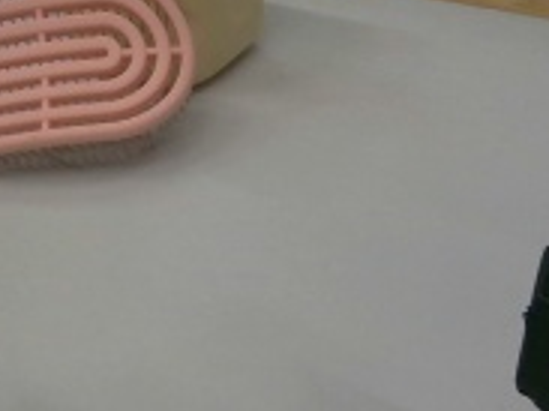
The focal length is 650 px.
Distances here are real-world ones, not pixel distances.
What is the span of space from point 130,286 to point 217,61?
140 mm

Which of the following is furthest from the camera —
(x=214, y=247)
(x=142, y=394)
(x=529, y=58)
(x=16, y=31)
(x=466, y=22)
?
(x=466, y=22)

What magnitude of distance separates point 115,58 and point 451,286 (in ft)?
0.503

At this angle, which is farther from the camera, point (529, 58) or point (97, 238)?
point (529, 58)

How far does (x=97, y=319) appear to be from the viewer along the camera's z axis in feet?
0.651

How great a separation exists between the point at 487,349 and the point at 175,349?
0.300 ft

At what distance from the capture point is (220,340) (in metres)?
0.195

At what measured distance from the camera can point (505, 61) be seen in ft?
1.160

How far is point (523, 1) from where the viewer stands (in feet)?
1.568

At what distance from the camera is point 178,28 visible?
0.265 metres

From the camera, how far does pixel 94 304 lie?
20.3 centimetres

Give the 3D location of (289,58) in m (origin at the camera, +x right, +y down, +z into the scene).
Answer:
(0.006, -0.076, 0.350)

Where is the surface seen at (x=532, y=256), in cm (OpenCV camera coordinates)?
(8.5, 1.8, 23.4)

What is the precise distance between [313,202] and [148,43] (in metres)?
0.094

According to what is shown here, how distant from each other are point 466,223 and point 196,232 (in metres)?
0.097

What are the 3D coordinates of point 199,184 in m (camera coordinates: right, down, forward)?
(-0.030, -0.008, 0.258)

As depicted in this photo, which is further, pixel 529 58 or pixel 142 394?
pixel 529 58

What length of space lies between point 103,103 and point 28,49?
0.045 meters

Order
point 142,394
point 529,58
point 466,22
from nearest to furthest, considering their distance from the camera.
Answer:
point 142,394 → point 529,58 → point 466,22

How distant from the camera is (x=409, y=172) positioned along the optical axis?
0.270 meters

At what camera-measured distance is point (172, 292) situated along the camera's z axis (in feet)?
0.689

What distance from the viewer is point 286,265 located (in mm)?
223

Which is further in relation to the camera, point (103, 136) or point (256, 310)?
point (103, 136)
